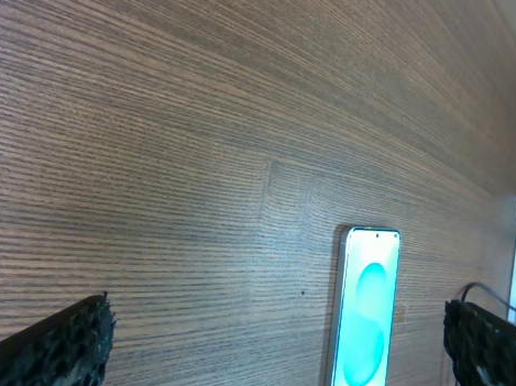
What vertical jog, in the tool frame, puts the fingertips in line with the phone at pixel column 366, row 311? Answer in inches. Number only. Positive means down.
4.9

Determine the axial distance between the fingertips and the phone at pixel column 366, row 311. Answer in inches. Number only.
5.0

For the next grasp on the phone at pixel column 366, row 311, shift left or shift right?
right

